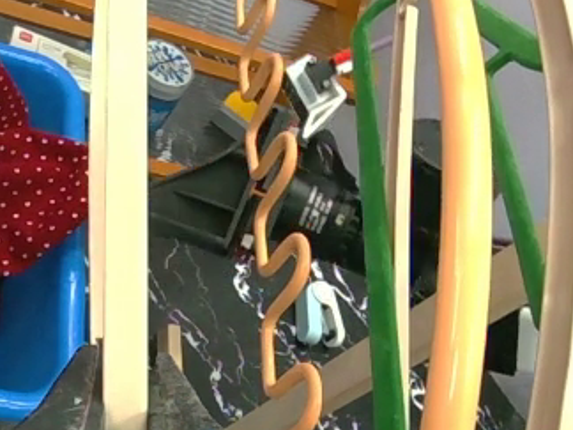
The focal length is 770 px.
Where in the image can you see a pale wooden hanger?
[122,96]

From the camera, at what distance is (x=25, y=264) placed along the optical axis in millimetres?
503

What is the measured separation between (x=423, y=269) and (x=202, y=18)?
410 mm

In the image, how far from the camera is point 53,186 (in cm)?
52.0

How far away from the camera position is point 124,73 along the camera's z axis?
125mm

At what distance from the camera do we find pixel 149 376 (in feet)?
0.36

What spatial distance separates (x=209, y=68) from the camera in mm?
876

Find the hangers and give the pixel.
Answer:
(450,184)

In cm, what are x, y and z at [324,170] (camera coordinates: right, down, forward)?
(2.4, -3.1, 55.8)

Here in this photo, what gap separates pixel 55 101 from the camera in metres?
0.62

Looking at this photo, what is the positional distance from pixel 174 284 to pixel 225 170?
23.2 centimetres

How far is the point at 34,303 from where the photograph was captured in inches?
20.03

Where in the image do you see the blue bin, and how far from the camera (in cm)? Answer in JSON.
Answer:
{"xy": [39, 308], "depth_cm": 50.4}

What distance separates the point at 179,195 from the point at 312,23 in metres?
0.40

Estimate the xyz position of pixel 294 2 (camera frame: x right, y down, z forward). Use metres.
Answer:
(0.004, -0.224, 0.841)

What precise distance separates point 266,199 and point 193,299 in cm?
24.2

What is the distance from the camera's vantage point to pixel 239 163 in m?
0.53
